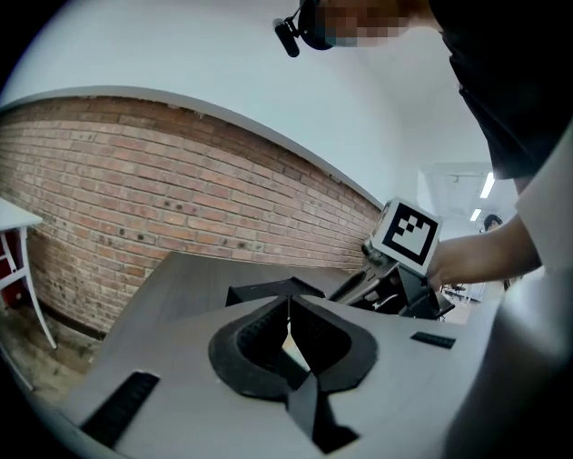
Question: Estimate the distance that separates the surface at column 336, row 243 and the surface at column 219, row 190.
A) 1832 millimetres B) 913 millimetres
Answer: B

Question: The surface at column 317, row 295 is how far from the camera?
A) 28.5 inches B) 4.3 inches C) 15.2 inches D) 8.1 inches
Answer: C

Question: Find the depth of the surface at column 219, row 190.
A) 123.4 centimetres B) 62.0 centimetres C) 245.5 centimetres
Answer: B

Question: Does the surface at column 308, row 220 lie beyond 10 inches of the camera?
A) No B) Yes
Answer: B

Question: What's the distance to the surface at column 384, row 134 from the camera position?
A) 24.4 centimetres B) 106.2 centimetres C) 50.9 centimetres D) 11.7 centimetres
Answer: B

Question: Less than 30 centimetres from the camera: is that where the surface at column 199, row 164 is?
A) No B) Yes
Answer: A

